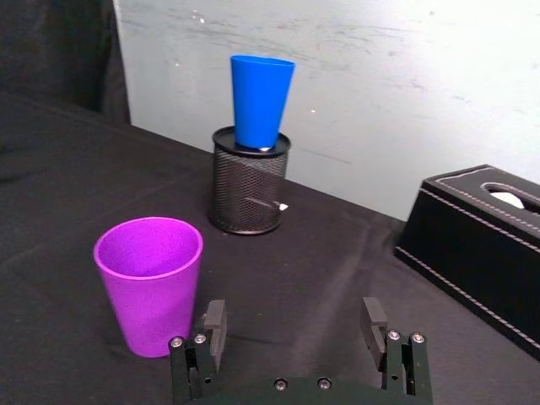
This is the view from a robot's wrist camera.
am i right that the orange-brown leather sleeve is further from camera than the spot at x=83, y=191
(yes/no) can't see any orange-brown leather sleeve
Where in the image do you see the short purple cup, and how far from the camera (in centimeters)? x=150, y=283, 17.9 centimetres
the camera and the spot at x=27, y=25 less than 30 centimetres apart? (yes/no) no
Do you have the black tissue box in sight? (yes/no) yes
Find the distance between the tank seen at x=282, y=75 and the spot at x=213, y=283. tank not found
